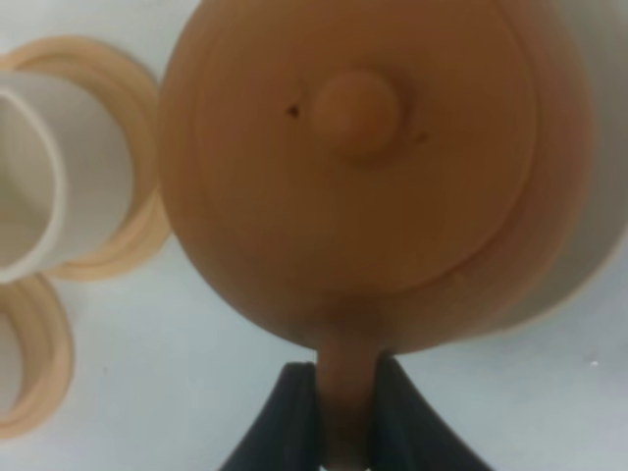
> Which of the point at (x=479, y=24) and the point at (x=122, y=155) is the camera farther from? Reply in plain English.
Of the point at (x=479, y=24) and the point at (x=122, y=155), the camera is farther from the point at (x=122, y=155).
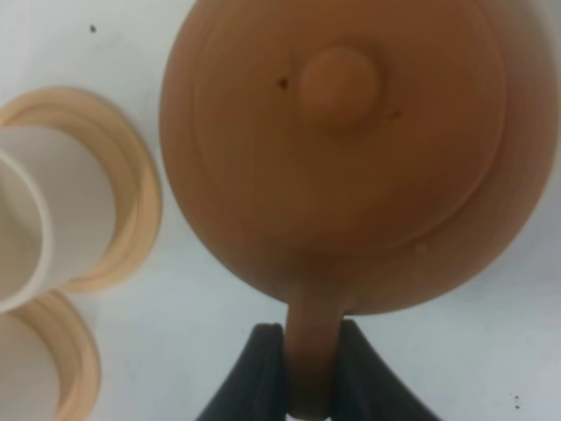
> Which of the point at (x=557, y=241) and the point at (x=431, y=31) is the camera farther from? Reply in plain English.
Of the point at (x=557, y=241) and the point at (x=431, y=31), the camera is farther from the point at (x=557, y=241).
